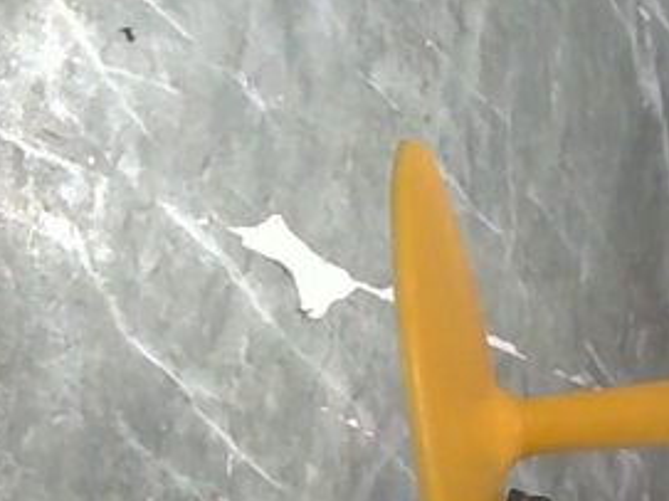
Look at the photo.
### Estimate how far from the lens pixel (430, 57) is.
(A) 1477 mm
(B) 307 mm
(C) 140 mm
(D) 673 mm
B

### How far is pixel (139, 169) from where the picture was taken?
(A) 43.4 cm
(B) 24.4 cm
B

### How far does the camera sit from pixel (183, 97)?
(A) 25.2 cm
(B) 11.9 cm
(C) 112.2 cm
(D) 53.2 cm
A

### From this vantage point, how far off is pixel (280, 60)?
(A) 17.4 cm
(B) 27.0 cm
B

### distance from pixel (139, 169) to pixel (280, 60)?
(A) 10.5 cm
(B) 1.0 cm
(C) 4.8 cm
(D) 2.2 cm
C

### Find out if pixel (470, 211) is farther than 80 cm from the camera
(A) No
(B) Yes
A

